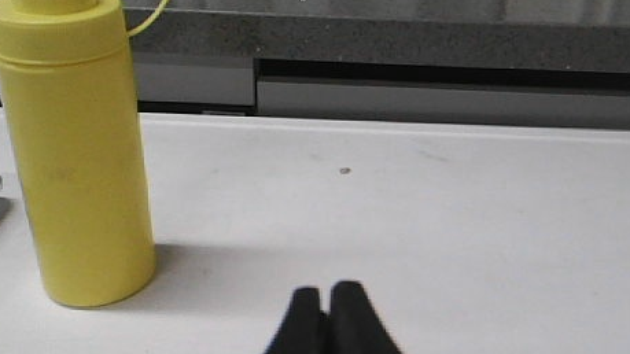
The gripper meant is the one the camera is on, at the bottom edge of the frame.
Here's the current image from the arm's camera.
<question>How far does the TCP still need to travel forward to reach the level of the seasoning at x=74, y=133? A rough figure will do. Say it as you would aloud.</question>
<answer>Twenty-one centimetres</answer>
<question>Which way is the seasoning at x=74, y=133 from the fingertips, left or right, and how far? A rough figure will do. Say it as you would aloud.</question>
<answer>Left: twelve centimetres</answer>
